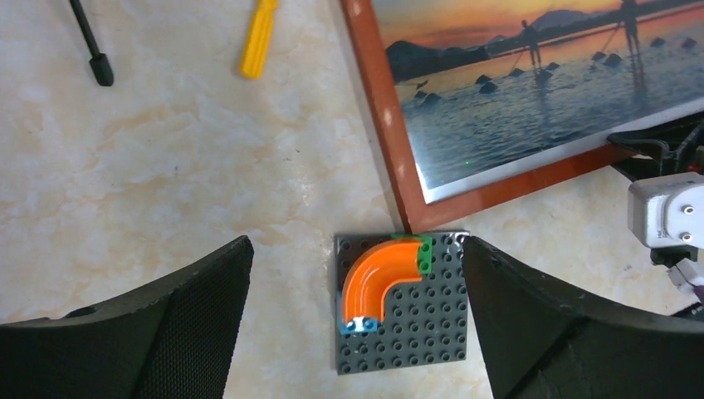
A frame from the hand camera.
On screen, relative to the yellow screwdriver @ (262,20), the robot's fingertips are lower.
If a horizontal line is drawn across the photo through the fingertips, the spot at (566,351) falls below it.
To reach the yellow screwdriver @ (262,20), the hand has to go left.
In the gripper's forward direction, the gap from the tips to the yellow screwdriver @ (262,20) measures 21.2 cm.
